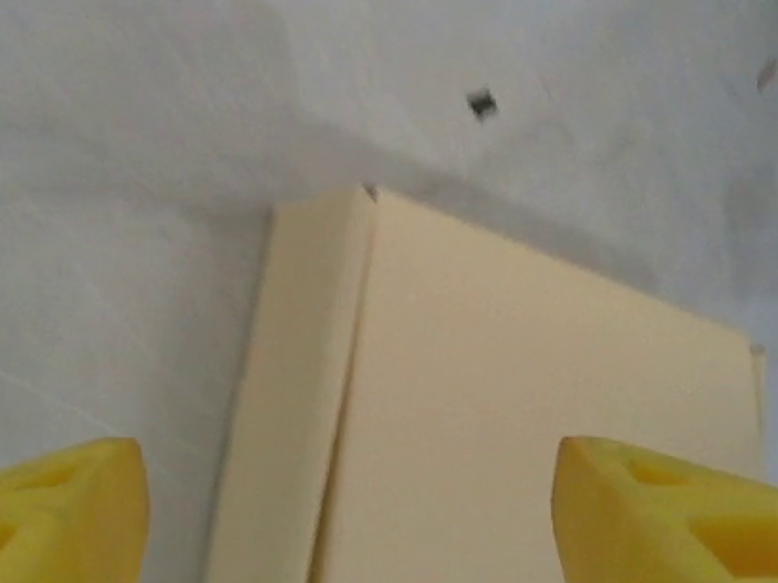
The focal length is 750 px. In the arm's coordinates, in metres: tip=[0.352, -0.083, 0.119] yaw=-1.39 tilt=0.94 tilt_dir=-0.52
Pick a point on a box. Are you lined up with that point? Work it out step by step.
Box: at (426, 354)
Going straight down, the gripper lands at: (49, 426)
Offset right in the picture ~ 0.074 m
Offset up in the picture ~ 0.015 m
Picture right, in the arm's axes = (cos(yaw), sin(yaw)) = (cos(-1.39), sin(-1.39)) = (0.180, -0.984)
Picture up, in the arm's axes = (-sin(yaw), cos(yaw)) = (0.984, 0.180)
Move = offset right * picture right + offset up * picture up = 0.074 * (0.180, -0.984) + 0.015 * (0.984, 0.180) = (0.028, -0.070) m
New position = tip + move = (0.352, -0.083) + (0.028, -0.070) = (0.380, -0.153) m
Distance to move = sqrt(0.028**2 + (-0.070)**2) = 0.075 m
Lined up (within 0.02 m)? 0.075 >= 0.02, so no
